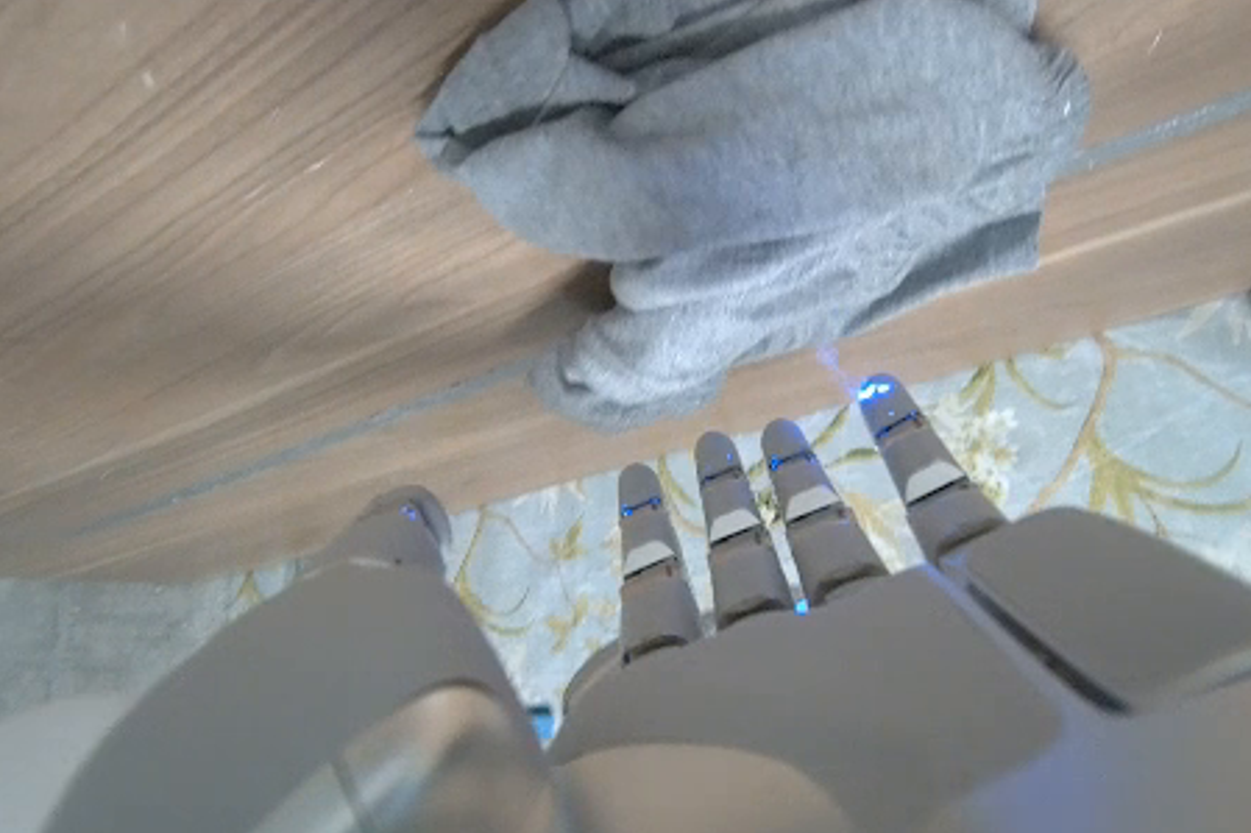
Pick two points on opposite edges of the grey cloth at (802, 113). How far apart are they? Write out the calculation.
Actual span ≈ 20.9 cm
Edges: (519, 234), (1030, 18)
Apparent span = √((1030 − 519)² + (234 − 18)²) = 555 px
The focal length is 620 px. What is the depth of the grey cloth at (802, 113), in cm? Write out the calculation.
Distance = focal length × actual span / apparent span = 620 × 20.9 / 555 = 23.3 cm
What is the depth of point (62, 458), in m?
0.47
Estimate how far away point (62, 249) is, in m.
0.28
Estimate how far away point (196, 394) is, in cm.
40.9
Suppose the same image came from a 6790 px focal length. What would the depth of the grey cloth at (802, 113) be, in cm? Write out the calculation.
Distance = focal length × actual span / apparent span = 6790 × 20.9 / 555 = 255.7 cm
